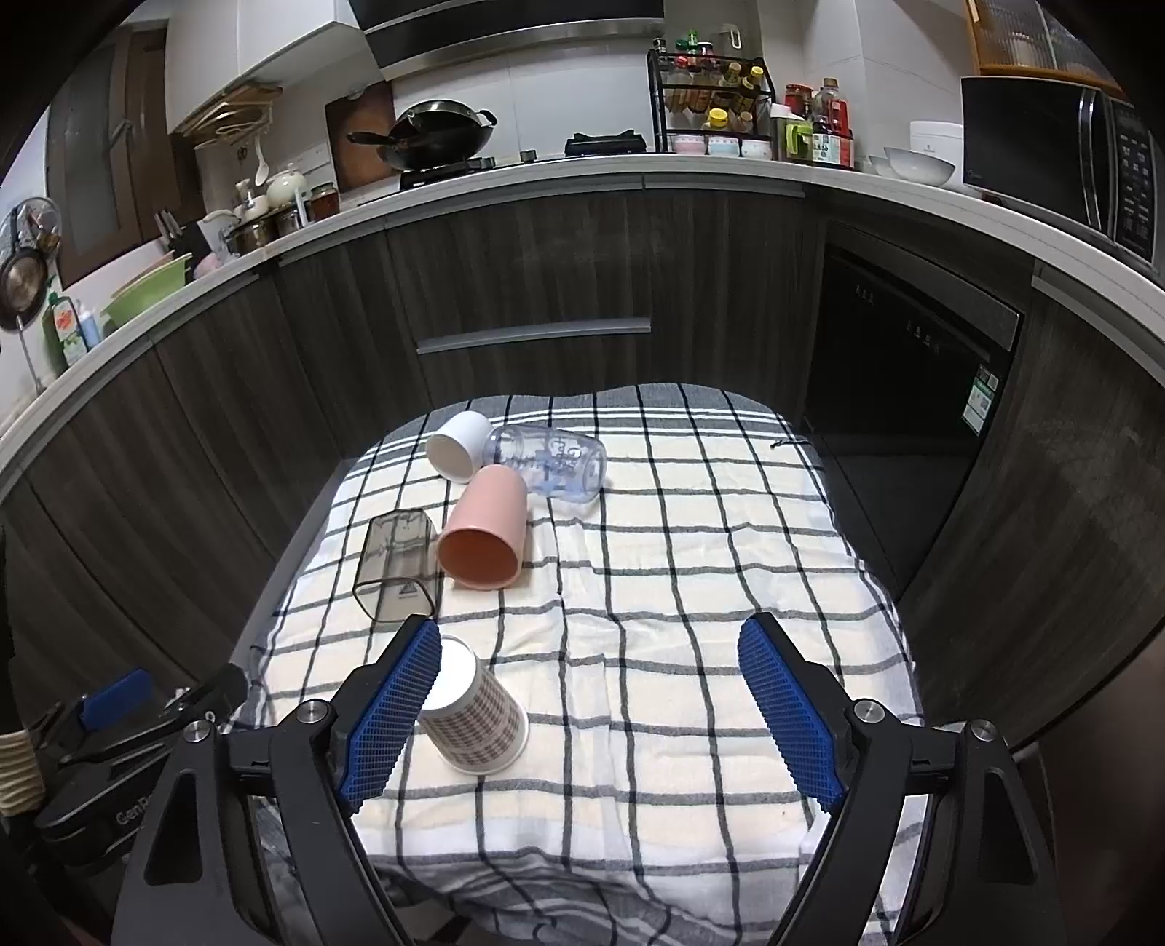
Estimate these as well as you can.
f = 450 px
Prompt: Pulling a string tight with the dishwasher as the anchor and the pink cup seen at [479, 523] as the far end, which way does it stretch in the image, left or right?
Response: left

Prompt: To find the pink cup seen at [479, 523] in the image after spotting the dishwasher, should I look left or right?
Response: left

